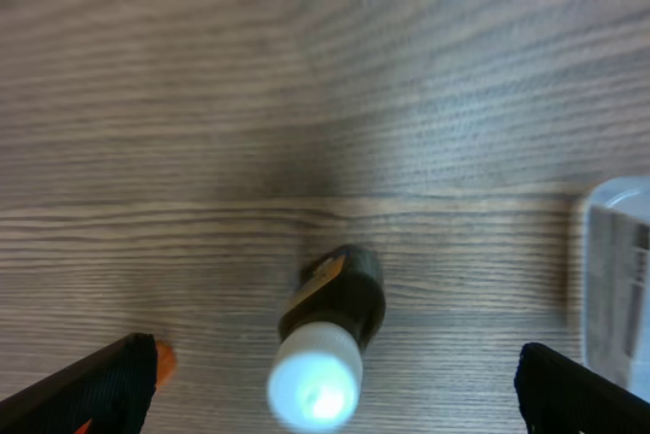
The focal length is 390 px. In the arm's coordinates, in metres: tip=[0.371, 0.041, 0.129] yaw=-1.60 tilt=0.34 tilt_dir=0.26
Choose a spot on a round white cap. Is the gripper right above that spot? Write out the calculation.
Round white cap: at (315, 375)
Going straight down, the gripper lands at: (354, 258)
Gap right in the picture ≈ -0.008 m
Gap up in the picture ≈ -0.017 m
Picture right, in the arm's axes = (cos(yaw), sin(yaw)) = (cos(-1.60), sin(-1.60)) = (-0.029, -1.000)
Picture up, in the arm's axes = (-sin(yaw), cos(yaw)) = (1.000, -0.029)
Move = gap right × picture right + gap up × picture up = -0.008 × (-0.029, -1.000) + (-0.017) × (1.000, -0.029) = (-0.017, 0.008) m
Target = tip + move = (0.371, 0.041) + (-0.017, 0.008) = (0.354, 0.049) m
Distance to move = √((-0.017)² + 0.008²) = 0.019 m
Lined up (within 0.02 m)? 0.019 < 0.02, so yes
